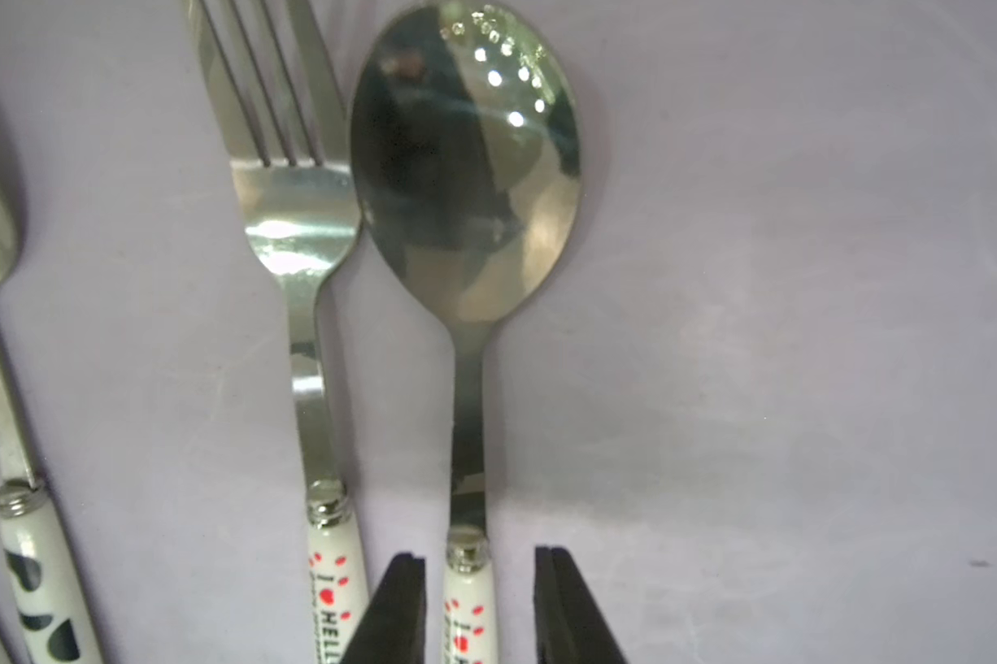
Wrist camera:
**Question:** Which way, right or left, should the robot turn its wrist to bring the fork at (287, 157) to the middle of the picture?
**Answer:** left

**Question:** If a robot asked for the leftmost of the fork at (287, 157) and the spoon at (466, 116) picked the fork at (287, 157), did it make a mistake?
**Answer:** no

